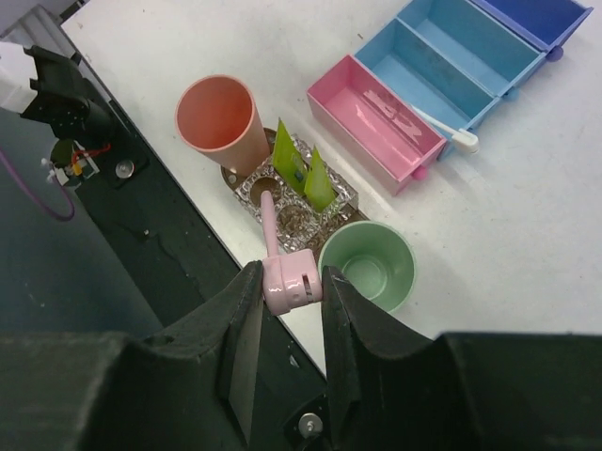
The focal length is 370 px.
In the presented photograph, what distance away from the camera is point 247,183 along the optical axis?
41.6 cm

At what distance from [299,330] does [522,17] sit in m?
0.513

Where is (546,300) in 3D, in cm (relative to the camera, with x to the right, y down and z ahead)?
(29.8, 9.1, 43.9)

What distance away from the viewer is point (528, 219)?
45.9 centimetres

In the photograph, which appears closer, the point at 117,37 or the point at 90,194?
the point at 90,194

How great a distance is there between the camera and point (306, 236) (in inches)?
15.57

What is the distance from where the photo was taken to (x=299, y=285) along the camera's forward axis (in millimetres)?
134

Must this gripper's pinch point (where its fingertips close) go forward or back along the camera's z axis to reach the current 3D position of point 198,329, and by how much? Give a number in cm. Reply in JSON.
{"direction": "back", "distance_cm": 7.0}

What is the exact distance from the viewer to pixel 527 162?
472 mm

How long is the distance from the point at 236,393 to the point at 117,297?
52.8cm

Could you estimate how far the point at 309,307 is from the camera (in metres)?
0.485

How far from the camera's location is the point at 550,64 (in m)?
0.489

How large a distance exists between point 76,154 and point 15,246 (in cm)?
17.9

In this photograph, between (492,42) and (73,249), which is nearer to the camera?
(492,42)

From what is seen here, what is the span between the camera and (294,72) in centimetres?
54.9

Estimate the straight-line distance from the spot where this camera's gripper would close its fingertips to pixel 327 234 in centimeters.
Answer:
27.1

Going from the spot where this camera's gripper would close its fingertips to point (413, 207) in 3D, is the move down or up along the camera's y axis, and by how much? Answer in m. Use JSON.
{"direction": "up", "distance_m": 0.041}

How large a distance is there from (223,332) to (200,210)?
18.74 inches

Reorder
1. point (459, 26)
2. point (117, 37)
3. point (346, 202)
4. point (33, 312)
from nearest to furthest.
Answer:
point (346, 202) < point (459, 26) < point (33, 312) < point (117, 37)

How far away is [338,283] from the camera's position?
0.116 m

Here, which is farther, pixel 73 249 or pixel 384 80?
pixel 73 249

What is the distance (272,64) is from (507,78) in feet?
1.079

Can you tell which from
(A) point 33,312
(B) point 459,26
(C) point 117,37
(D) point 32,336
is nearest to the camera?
(D) point 32,336

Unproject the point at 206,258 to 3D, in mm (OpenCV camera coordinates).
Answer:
(-130, 49, 520)

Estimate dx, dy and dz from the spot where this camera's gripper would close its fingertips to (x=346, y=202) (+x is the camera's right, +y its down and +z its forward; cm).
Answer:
(5.3, -4.2, 24.2)

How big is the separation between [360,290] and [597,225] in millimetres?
299

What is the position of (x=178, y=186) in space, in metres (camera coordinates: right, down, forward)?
(-0.180, -0.056, 0.551)
